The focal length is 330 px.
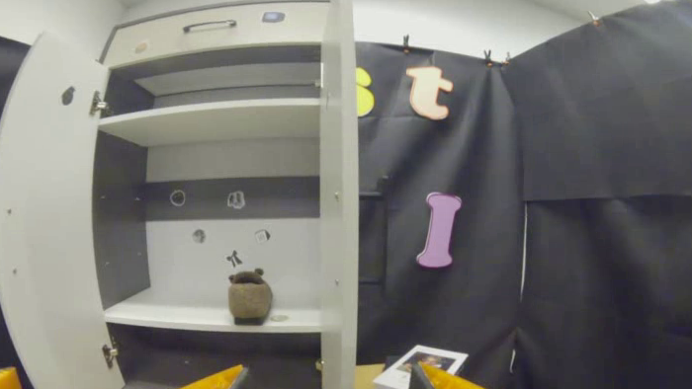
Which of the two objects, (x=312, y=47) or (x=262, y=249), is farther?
(x=262, y=249)

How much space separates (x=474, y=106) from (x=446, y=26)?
552 mm

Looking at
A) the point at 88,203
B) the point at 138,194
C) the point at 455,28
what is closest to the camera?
the point at 88,203

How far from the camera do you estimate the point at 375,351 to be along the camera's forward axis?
3.423 feet

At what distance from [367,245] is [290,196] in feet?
1.305

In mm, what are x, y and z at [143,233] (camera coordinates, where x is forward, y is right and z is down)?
(730, -552, 99)

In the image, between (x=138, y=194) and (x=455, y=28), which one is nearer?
(x=138, y=194)

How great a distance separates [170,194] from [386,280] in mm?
786

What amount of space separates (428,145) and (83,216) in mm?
1099

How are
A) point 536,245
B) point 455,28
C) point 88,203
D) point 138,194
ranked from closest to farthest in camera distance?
point 88,203, point 138,194, point 536,245, point 455,28

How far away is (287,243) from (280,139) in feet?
1.053

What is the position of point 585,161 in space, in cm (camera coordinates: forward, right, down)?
(82.2, 79.2, -16.9)

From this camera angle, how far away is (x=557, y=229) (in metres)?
0.944

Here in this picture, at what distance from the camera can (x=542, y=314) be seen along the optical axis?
94.3cm

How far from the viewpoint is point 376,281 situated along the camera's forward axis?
106.9cm

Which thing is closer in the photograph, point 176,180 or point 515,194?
point 176,180

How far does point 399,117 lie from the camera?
3.809 feet

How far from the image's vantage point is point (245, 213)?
805 millimetres

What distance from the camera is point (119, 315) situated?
0.474 meters

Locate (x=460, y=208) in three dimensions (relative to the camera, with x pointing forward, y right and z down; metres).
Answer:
(1.118, 0.424, 0.049)

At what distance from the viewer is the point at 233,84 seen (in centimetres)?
76.0

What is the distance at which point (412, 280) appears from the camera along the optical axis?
108.5 cm

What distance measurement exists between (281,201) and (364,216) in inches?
14.64
